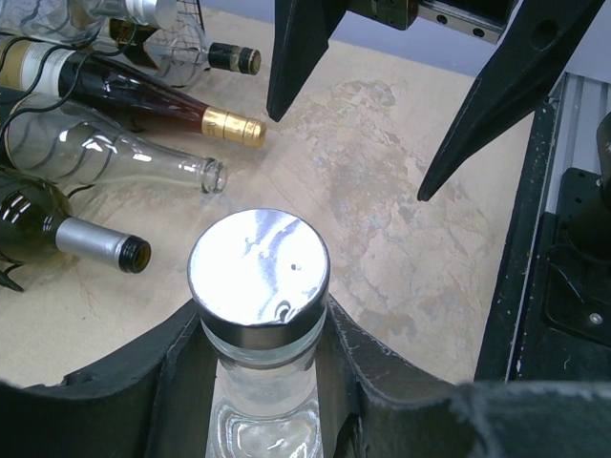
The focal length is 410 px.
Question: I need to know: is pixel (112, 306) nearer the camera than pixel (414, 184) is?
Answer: yes

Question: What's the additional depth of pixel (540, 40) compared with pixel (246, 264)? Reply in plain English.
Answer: Just about 2.1in.

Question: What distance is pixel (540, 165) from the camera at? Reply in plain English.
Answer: That's 18.5in.

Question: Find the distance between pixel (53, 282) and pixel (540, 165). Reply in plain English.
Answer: approx 20.2in

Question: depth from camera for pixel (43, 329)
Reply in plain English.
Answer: I'd say 12.8in.

